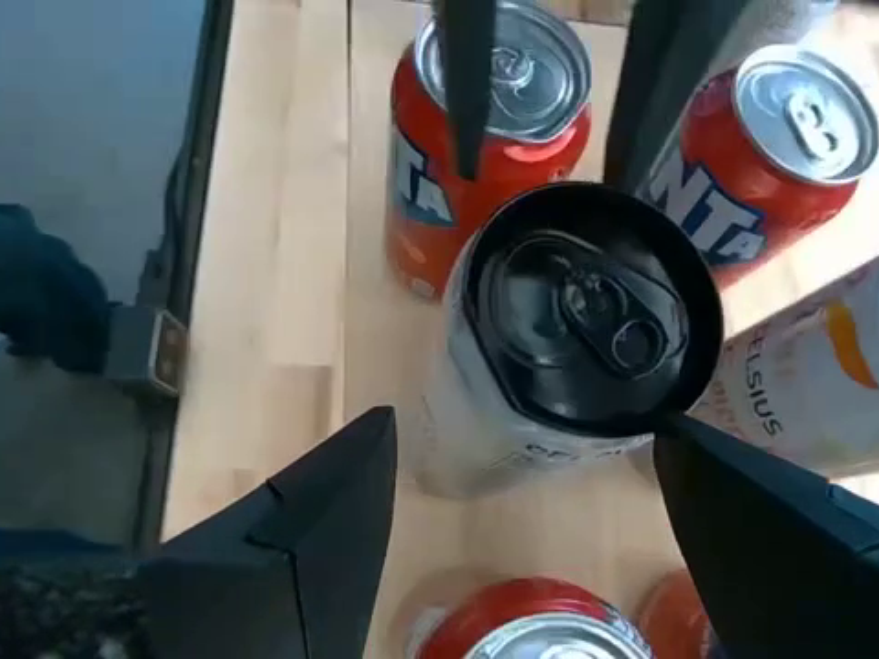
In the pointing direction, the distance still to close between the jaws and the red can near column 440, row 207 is 10 centimeters.
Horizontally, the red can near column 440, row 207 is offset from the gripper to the left.
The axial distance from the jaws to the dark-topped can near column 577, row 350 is 1 centimeter.
